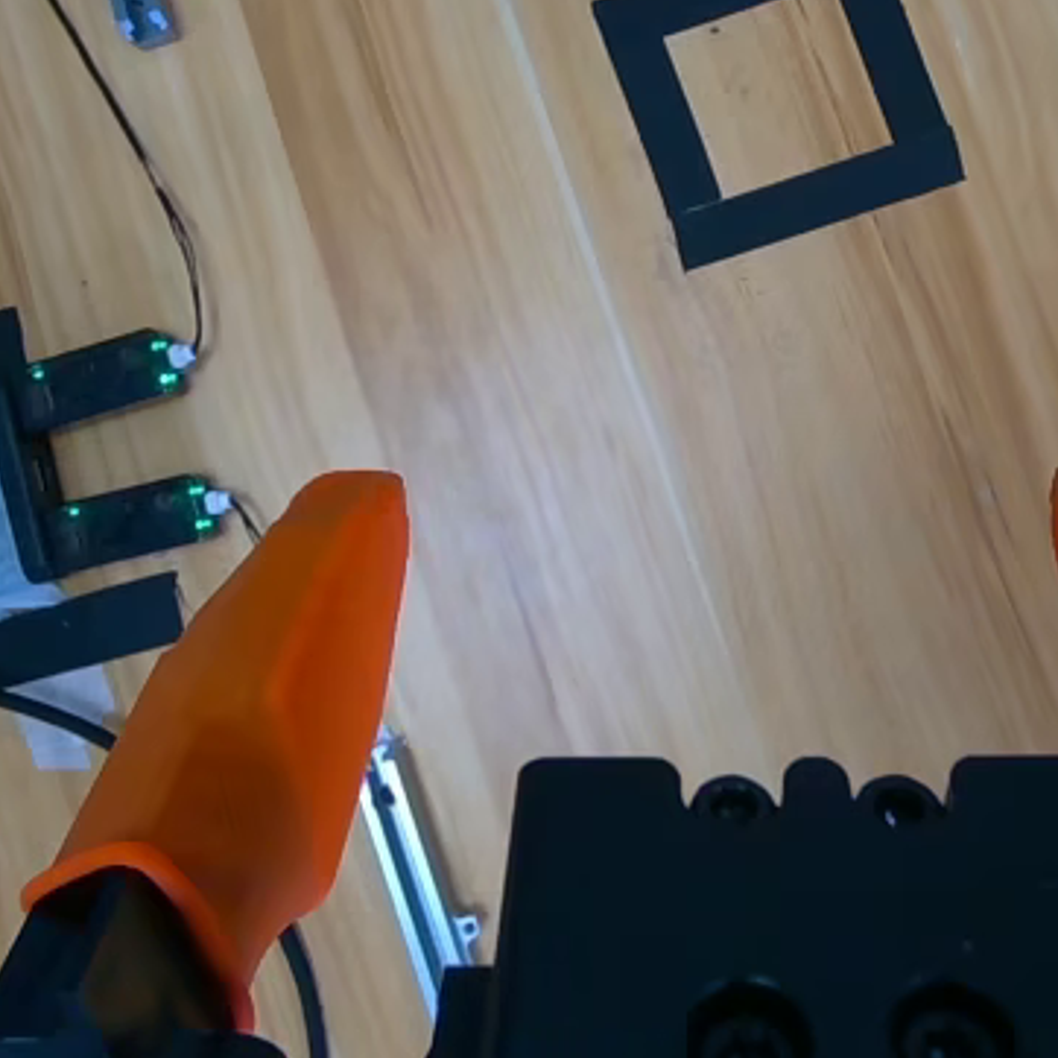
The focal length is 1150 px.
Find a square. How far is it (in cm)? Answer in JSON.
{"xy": [717, 229], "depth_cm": 39.7}
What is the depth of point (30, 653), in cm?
39.4
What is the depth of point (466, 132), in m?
0.40
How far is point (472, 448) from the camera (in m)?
0.40
